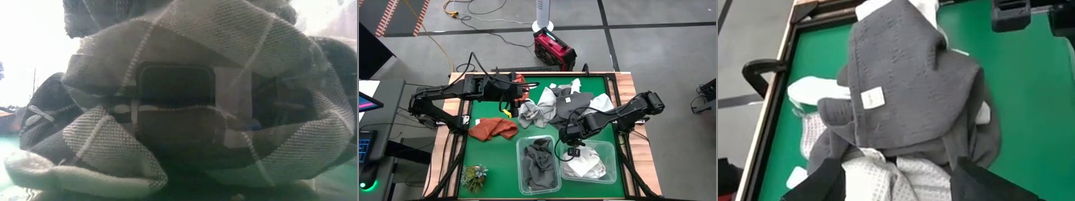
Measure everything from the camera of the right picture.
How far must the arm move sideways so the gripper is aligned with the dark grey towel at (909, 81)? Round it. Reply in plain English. 0.04 m right, approximately.
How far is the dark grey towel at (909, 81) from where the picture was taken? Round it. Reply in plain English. The dark grey towel at (909, 81) sits about 0.40 m away.
